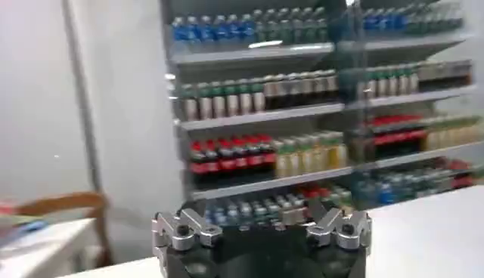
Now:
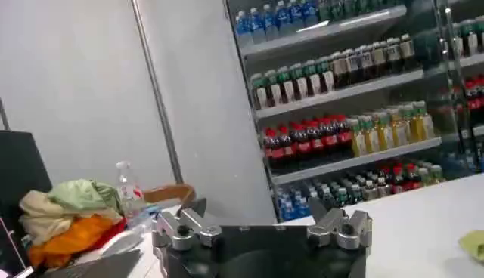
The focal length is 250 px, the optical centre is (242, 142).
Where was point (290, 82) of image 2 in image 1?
[221, 98]
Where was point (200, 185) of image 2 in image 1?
[120, 194]
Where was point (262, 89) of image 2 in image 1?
[193, 101]
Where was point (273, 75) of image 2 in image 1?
[205, 88]
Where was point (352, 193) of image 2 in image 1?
[271, 214]
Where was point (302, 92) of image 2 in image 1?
[233, 109]
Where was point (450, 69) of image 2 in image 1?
[365, 107]
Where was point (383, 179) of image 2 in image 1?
[301, 201]
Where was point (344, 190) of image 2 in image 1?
[264, 210]
